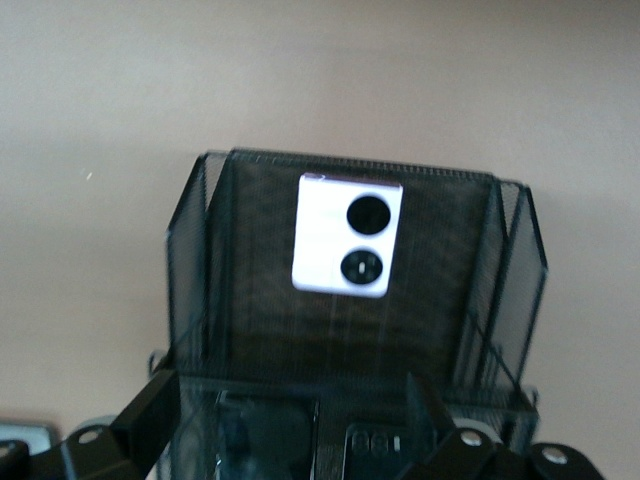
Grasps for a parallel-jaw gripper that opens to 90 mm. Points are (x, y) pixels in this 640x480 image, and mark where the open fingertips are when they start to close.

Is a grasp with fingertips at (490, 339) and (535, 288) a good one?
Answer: No

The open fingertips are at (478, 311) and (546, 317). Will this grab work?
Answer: Yes

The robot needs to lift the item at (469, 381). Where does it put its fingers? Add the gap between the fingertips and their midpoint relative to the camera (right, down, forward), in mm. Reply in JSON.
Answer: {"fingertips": [[427, 389], [533, 393]], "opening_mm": 76, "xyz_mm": [113, 108, 276]}

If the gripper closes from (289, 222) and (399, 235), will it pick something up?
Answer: Yes

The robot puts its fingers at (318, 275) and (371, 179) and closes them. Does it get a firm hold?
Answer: No

